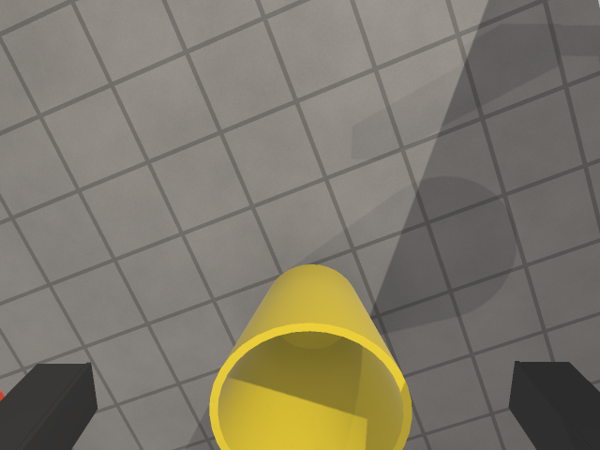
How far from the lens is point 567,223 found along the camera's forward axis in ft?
0.756

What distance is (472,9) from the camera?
0.207 metres

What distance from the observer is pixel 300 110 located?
22.1 cm

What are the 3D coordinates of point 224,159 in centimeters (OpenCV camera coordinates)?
(-3.7, -3.2, 22.8)

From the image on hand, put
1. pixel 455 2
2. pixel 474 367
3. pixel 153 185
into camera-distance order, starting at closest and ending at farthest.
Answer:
pixel 455 2 < pixel 153 185 < pixel 474 367

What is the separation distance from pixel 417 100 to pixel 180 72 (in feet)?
0.370

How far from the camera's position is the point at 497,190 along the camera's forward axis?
0.227 metres

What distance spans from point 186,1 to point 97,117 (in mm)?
70

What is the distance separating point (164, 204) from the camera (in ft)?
0.770

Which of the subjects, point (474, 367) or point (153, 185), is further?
point (474, 367)

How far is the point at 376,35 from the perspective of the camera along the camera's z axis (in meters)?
0.211

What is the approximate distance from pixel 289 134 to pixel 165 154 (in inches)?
2.44

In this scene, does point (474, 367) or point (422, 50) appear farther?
point (474, 367)

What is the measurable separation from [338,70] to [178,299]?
5.64 inches

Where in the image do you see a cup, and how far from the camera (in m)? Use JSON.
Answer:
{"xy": [310, 373], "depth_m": 0.230}

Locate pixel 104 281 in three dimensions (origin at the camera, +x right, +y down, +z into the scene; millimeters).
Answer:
(-104, 30, 246)

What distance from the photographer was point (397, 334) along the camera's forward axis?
24.9cm

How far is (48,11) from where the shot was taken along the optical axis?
0.699ft
